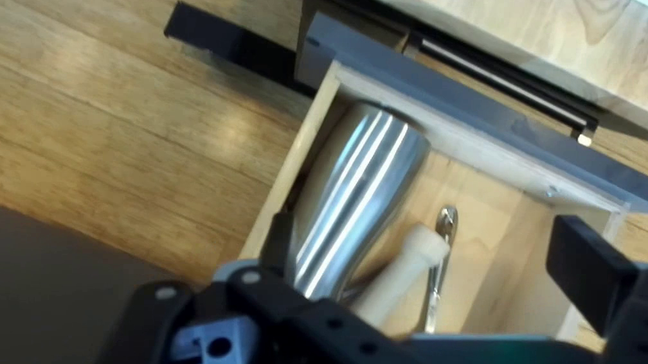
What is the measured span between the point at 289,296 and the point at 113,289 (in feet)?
2.516

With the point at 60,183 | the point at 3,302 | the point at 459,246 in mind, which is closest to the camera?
the point at 459,246

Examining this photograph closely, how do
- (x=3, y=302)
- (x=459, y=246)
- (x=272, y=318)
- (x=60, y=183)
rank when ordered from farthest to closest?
(x=60, y=183) → (x=3, y=302) → (x=459, y=246) → (x=272, y=318)

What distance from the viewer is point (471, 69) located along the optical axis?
360 mm

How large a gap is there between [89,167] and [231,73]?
1.192 ft

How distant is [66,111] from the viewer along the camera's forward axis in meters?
1.012

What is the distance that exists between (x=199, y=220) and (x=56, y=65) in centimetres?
44.6

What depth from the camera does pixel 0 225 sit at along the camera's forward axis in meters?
0.858

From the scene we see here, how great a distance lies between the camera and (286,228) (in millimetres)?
144

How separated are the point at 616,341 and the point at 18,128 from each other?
1162mm

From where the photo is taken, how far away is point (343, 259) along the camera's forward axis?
369 millimetres

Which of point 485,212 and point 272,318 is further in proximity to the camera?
point 485,212

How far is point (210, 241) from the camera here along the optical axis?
1039 mm

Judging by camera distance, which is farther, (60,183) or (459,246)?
(60,183)

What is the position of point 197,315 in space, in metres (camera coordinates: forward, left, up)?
(0.111, 0.029, -0.031)

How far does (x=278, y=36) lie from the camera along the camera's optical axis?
40.71 inches

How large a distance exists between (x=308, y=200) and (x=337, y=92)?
0.295ft

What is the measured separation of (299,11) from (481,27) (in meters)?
0.791

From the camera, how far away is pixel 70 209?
1.013 meters

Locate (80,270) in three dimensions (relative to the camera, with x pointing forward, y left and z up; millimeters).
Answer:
(799, 408, -149)

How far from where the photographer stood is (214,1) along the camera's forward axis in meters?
1.025

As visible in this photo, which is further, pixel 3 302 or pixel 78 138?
pixel 78 138

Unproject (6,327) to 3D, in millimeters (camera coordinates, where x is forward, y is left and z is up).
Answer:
(531, 352, -162)
